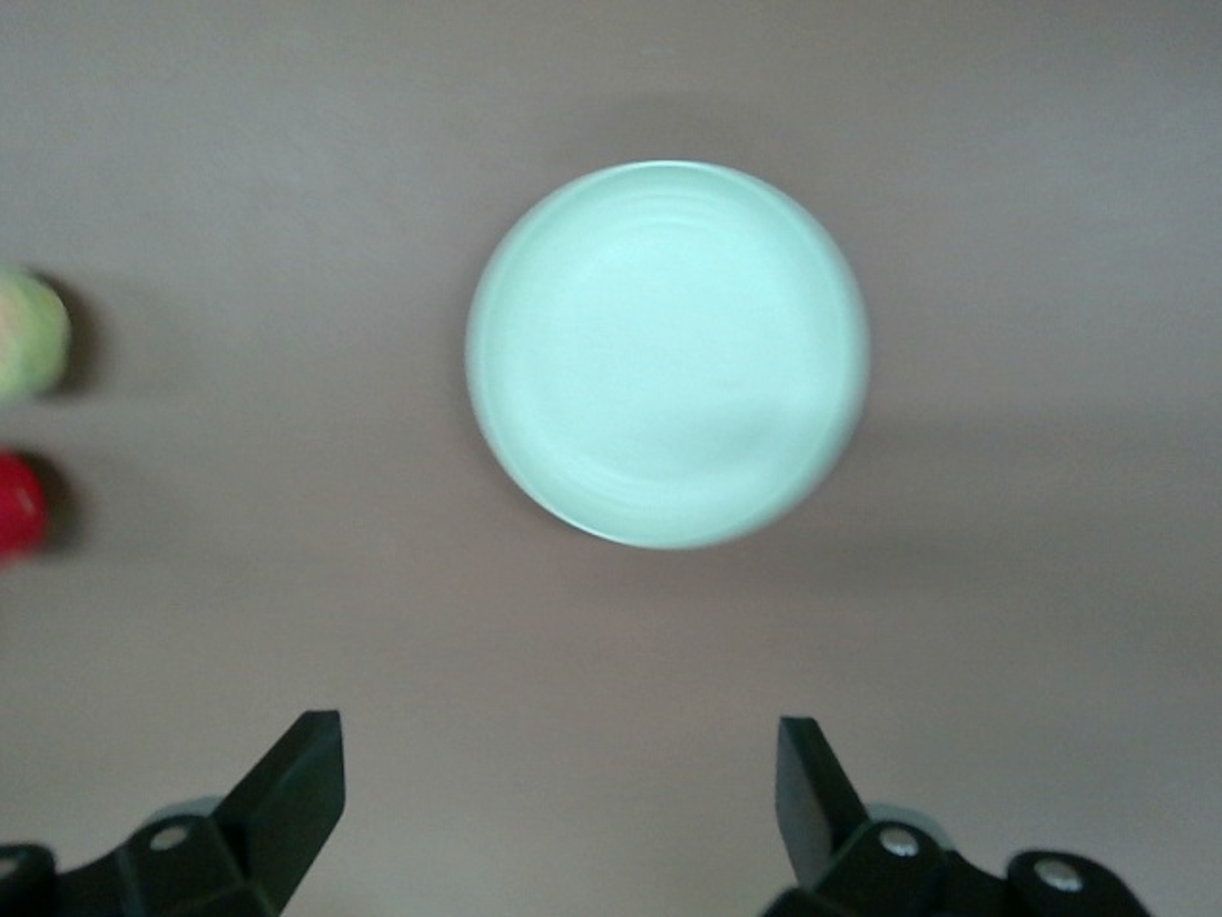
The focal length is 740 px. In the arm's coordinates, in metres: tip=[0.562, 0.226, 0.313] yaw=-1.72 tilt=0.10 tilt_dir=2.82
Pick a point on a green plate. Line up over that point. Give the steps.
Green plate: pixel (669, 352)
Going straight down, the gripper lands at: (601, 453)
Offset right in the picture ≈ 0.042 m
Offset up in the picture ≈ 0.063 m
Picture right, in the arm's axes = (cos(yaw), sin(yaw)) = (cos(-1.72), sin(-1.72)) = (-0.149, -0.989)
Picture up, in the arm's axes = (-sin(yaw), cos(yaw)) = (0.989, -0.149)
Move = offset right × picture right + offset up × picture up = 0.042 × (-0.149, -0.989) + 0.063 × (0.989, -0.149) = (0.056, -0.051) m
Goal = tip + move = (0.562, 0.226) + (0.056, -0.051) = (0.618, 0.175) m
Length of the move = √(0.056² + (-0.051)²) = 0.076 m
Lined up already (within 0.02 m)? 0.076 ≥ 0.02, so no
